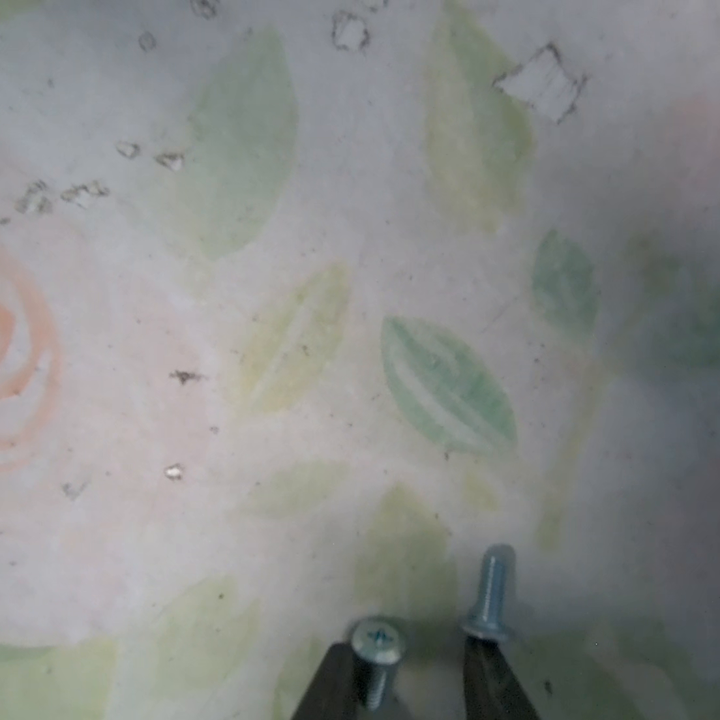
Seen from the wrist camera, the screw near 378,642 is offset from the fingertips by 0.5 centimeters to the left.
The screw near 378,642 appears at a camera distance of 9.8 centimeters.
